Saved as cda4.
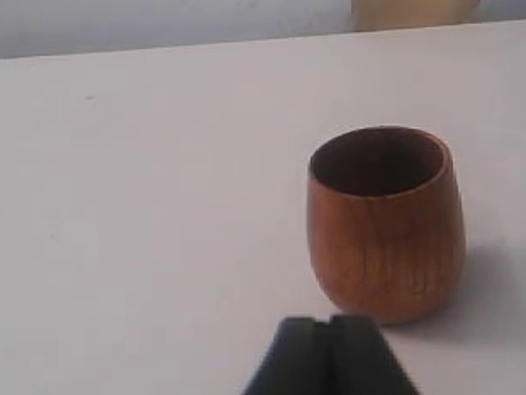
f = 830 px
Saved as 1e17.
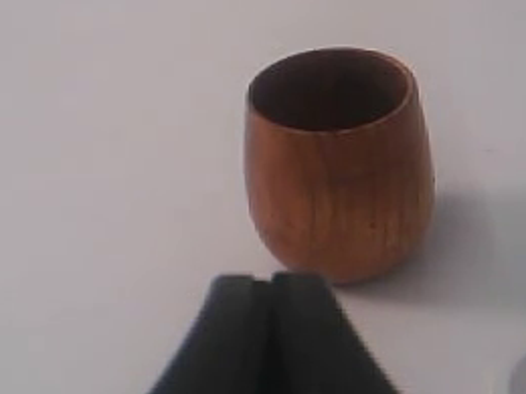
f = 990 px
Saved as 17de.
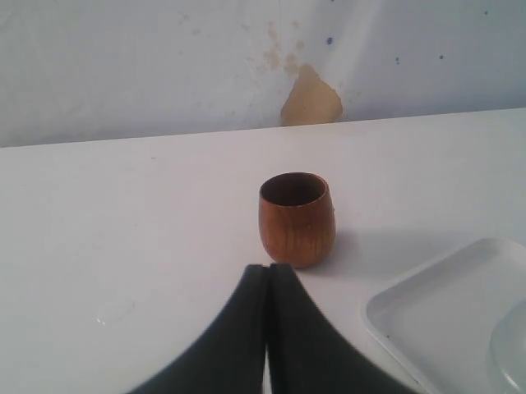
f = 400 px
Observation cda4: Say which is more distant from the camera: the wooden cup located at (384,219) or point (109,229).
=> point (109,229)
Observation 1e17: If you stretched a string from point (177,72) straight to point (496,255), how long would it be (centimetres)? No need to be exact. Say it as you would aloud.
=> twenty-three centimetres
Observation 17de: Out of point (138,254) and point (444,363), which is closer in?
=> point (444,363)
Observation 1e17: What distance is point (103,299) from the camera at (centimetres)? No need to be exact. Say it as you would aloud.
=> forty-two centimetres
